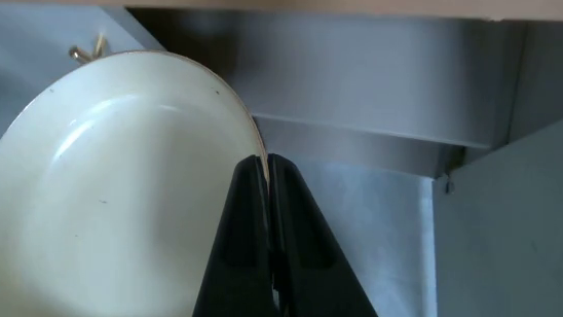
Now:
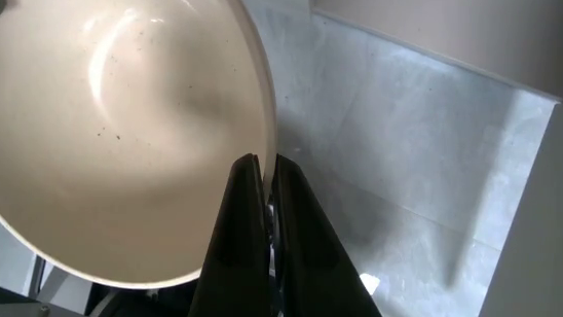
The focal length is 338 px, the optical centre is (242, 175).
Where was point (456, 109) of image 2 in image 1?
[384, 193]
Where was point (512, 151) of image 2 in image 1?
[430, 216]
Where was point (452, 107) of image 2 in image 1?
[381, 192]
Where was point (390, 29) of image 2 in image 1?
[316, 154]
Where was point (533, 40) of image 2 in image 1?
[402, 147]
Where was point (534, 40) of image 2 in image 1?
[403, 147]
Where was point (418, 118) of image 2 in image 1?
[360, 204]
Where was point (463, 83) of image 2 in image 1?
[382, 176]
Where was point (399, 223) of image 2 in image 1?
[370, 285]
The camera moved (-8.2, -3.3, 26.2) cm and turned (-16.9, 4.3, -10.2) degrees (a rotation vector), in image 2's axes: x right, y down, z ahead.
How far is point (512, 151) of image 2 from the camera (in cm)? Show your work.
In image 1: (430, 216)
Lens distortion: small
Corrected for the turn = (430, 216) rotated by (16.9, -4.3, 10.2) degrees = (396, 146)
Disparity in x = 396 − 512 = -116 px
Pixels from centre = 396 − 242 = 154 px
Depth = (focal length × move right − pixels from centre × move ahead) ÷ disparity = (338 × (-8.2) − 154 × 26.2) ÷ (-116) = (-2771.6 − 4034.8) ÷ (-116) = -6806.4 ÷ (-116) = 58.7 cm
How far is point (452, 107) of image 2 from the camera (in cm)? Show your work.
In image 1: (381, 192)
Lens distortion: small
Corrected for the turn = (381, 192) rotated by (16.9, -4.3, 10.2) degrees = (358, 114)
Disparity in x = 358 − 452 = -94 px
Pixels from centre = 358 − 242 = 116 px
Depth = (focal length × move right − pixels from centre × move ahead) ÷ disparity = (338 × (-8.2) − 116 × 26.2) ÷ (-94) = (-2771.6 − 3039.2) ÷ (-94) = -5810.8 ÷ (-94) = 61.8 cm
